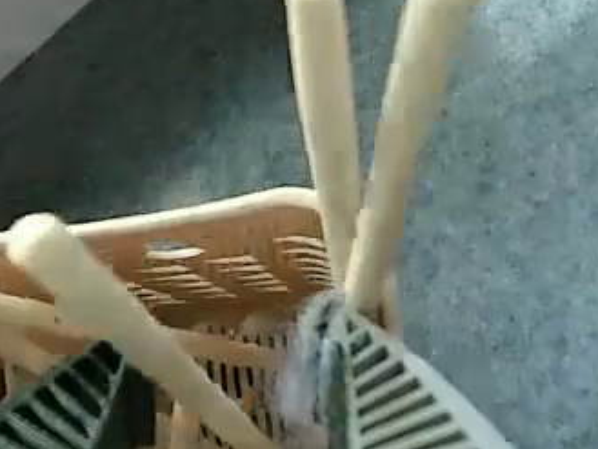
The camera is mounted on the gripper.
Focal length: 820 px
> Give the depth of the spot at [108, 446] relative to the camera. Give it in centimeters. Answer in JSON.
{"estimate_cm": 10.8}
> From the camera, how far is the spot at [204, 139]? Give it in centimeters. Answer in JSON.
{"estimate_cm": 34.8}
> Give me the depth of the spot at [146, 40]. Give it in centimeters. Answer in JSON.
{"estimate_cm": 37.6}
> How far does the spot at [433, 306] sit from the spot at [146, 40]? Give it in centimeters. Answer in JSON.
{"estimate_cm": 18.1}
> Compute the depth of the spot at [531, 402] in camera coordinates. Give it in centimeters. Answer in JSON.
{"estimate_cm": 28.2}
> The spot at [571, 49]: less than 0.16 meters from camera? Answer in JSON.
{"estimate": false}
